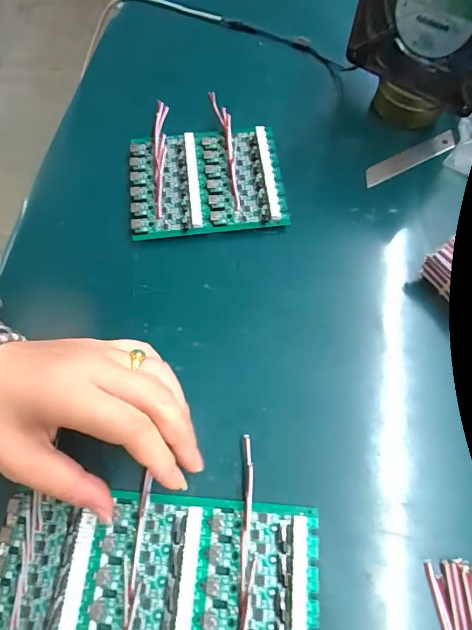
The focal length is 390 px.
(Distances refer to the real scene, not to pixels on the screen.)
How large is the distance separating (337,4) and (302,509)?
0.590m

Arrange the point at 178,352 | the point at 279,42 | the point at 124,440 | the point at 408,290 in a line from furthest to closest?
the point at 279,42 > the point at 408,290 > the point at 178,352 > the point at 124,440

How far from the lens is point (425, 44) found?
287 mm

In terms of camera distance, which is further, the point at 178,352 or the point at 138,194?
the point at 138,194

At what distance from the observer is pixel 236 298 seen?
11.85 inches

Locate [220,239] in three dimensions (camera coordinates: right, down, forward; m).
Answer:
(-0.012, -0.061, 0.313)

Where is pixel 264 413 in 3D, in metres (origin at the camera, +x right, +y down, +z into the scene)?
(0.019, 0.067, 0.263)

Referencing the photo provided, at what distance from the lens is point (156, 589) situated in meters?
0.223

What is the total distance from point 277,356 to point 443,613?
174 mm

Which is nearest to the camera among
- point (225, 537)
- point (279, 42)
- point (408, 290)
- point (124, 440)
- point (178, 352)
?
point (124, 440)

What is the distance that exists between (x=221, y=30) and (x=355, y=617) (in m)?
0.518

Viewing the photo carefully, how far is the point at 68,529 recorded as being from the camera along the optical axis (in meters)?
0.235

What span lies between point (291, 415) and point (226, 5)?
0.578m

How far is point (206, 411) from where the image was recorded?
263 millimetres

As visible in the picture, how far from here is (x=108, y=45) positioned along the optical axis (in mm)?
500

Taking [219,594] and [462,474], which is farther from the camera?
[462,474]

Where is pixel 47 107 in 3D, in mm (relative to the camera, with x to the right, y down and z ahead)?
(-645, -709, 1332)

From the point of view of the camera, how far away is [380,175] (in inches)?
13.10

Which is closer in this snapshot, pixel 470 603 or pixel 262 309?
pixel 470 603

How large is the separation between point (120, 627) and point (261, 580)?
8.2 centimetres

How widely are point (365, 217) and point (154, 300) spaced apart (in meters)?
0.184

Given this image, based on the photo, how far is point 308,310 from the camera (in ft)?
0.993

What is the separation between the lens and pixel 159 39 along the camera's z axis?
1.543ft
